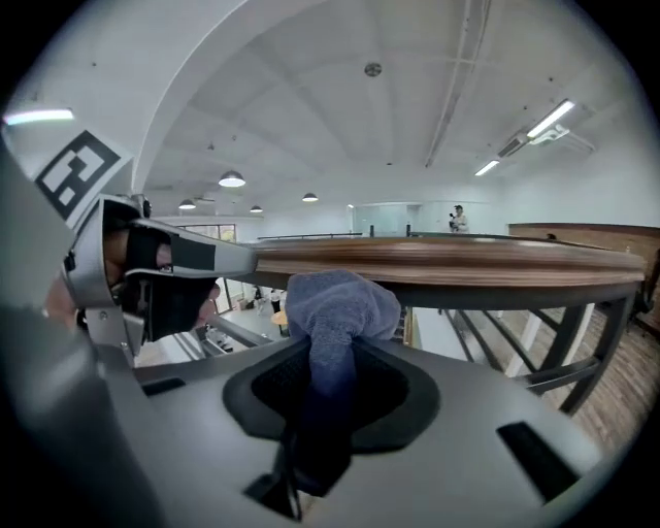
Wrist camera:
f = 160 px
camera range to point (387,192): 5.77 m
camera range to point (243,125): 2.63 m
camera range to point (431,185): 4.99 m
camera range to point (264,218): 8.57 m
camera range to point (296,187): 6.93 m
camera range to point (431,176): 4.88 m
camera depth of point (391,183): 5.59 m
